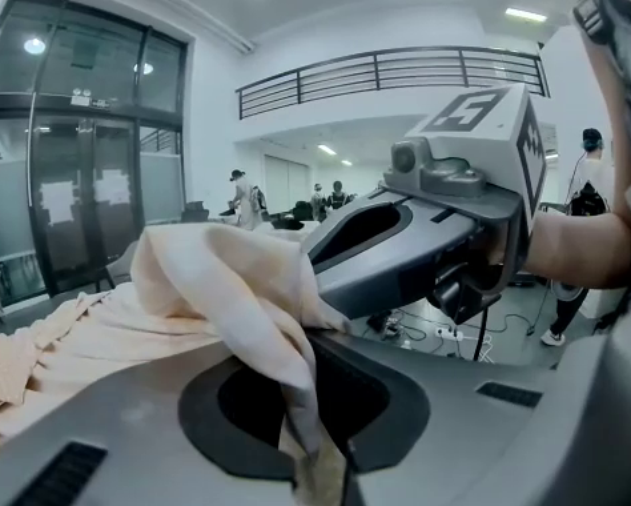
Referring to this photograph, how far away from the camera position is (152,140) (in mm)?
2542

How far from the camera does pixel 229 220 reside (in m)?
3.64

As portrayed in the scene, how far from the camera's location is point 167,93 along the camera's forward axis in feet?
8.19

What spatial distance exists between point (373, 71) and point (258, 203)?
10.501 ft

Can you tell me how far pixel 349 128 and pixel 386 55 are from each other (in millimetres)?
1560

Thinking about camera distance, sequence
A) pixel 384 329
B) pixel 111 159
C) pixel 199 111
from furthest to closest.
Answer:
pixel 199 111
pixel 111 159
pixel 384 329

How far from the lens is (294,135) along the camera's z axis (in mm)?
3919

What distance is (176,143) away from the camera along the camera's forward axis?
2.99 m

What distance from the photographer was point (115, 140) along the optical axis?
1.89m

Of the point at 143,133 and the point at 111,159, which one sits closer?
the point at 111,159

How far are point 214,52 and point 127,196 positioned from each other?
3584 mm

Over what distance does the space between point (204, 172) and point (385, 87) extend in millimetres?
3711

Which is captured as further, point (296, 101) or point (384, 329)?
point (296, 101)

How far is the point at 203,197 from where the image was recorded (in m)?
3.43

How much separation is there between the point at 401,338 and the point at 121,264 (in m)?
2.26

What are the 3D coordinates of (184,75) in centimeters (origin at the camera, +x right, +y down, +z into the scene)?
(-254.7, -351.4, 258.0)

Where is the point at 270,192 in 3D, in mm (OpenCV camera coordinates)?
(-1317, -1805, 5695)

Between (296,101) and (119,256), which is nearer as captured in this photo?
(119,256)

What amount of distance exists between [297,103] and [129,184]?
3392 millimetres

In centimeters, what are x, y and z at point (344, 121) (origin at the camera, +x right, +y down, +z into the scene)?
(55.6, -232.1, 314.7)

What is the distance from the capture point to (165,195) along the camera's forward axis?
9.806ft

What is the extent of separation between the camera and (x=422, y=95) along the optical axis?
2550 mm

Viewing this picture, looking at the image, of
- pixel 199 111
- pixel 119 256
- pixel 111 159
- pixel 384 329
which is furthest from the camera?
pixel 199 111
